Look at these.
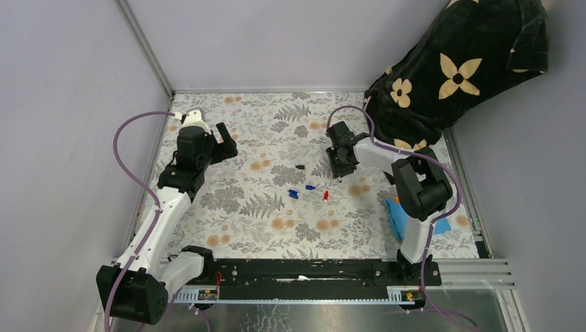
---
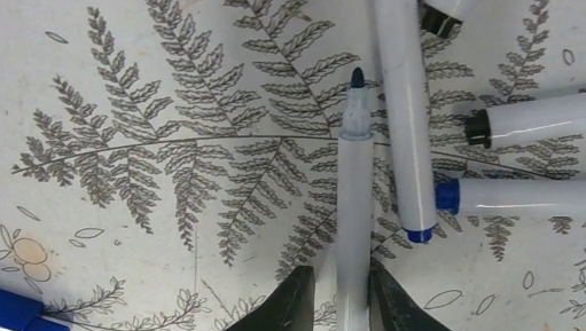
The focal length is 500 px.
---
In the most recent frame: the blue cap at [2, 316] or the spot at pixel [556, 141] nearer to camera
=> spot at pixel [556, 141]
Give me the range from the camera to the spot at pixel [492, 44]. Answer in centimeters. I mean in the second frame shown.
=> 12
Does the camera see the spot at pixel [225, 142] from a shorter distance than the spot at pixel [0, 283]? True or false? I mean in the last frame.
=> True
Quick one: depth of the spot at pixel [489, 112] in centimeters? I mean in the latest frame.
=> 12
